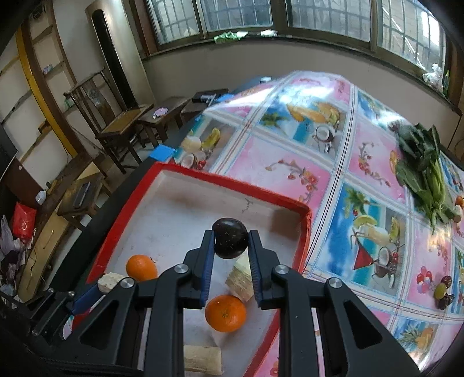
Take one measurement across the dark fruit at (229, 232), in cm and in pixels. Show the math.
True size ≈ 2.7 cm
Edge pixels: (228, 217), (233, 258)
Apparent size = √((233 − 228)² + (258 − 217)²) = 41 px
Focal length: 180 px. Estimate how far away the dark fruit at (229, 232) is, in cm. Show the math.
Distance from the camera = focal length × true size / apparent size = 180 × 2.7 / 41 = 11.9 cm
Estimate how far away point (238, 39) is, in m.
0.814
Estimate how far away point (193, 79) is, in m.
1.228
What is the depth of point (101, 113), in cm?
106.2
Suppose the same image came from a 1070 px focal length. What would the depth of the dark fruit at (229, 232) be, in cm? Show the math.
Distance from the camera = focal length × true size / apparent size = 1070 × 2.7 / 41 = 70.5 cm
